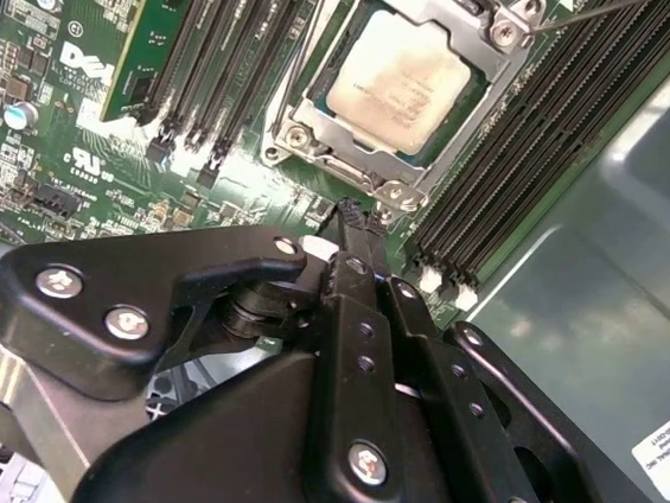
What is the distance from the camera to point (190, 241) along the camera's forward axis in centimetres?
9.5

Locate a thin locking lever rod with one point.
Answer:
(635, 1)

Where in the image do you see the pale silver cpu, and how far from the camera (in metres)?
[403,83], 0.174 metres

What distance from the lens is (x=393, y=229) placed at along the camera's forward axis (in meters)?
0.213

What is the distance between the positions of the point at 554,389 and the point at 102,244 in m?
0.159

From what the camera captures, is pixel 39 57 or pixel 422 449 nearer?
pixel 422 449

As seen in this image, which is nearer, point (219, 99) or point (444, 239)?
point (219, 99)

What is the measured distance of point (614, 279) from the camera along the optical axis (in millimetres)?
170

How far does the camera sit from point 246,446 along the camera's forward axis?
0.063 metres

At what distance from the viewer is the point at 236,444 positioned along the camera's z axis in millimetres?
63

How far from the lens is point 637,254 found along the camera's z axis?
0.166 m

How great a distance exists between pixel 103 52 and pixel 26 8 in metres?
0.028

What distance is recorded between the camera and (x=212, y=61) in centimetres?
17.1

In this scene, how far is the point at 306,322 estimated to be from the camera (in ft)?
0.377

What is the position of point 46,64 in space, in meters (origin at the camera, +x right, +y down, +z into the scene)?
(-0.106, -0.069, 0.170)

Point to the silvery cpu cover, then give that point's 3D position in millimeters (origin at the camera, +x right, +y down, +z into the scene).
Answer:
(327, 144), at (-3, -42, 184)

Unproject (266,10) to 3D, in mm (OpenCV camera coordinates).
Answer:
(-24, -84, 164)

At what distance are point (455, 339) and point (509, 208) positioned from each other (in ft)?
0.362

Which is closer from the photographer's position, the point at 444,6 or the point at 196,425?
the point at 196,425

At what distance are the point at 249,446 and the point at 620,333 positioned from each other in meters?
0.143
